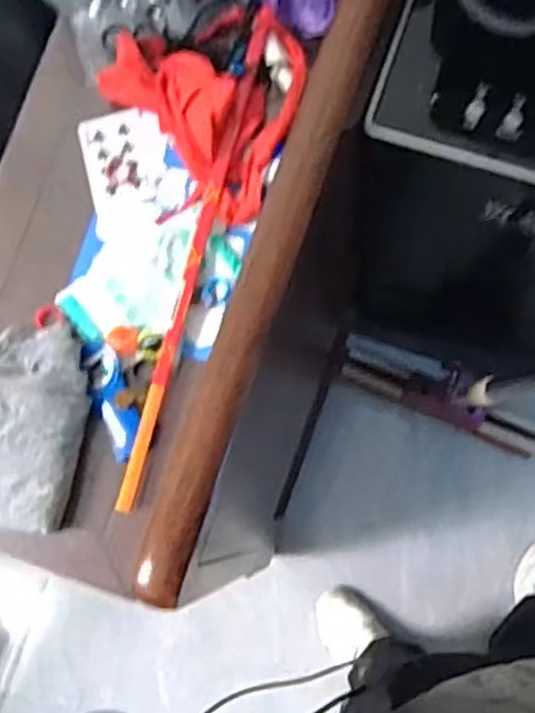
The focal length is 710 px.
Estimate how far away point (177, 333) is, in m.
0.603
